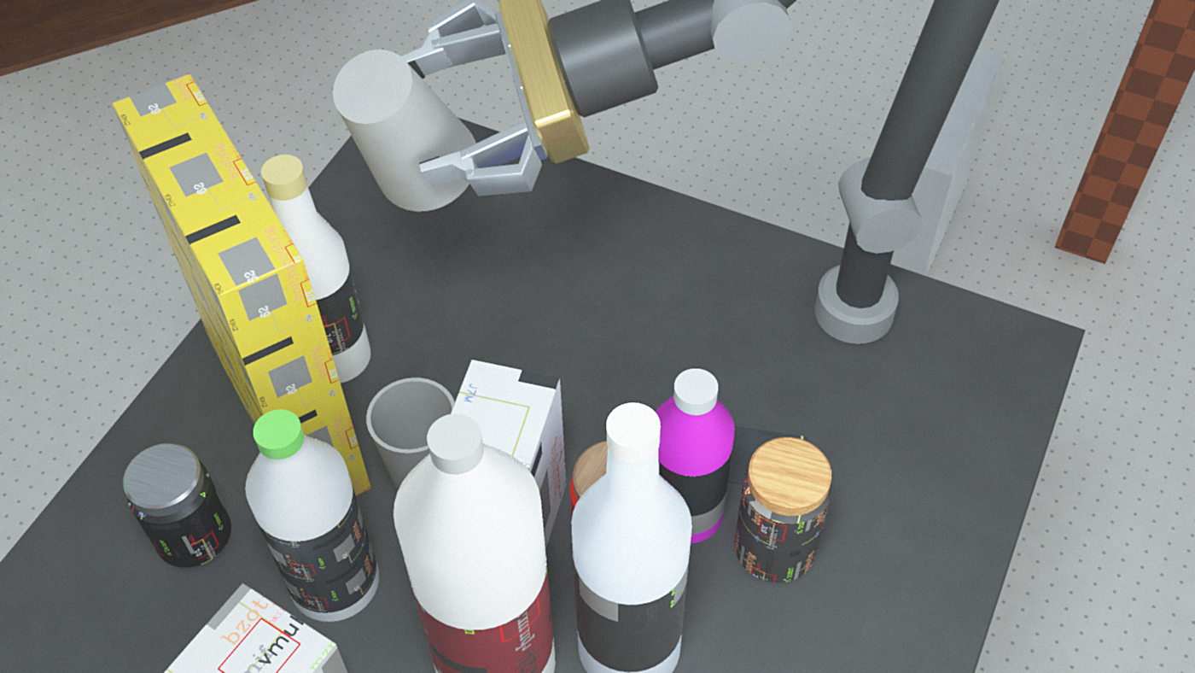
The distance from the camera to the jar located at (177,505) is 0.96 m.
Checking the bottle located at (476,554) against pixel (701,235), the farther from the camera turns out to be pixel (701,235).
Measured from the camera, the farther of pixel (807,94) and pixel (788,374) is pixel (807,94).
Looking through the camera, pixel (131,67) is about 2.76 m away.
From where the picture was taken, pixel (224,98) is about 2.70 m away.
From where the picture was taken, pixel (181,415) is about 1.11 m away.
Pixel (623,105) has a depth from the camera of 2.68 m.
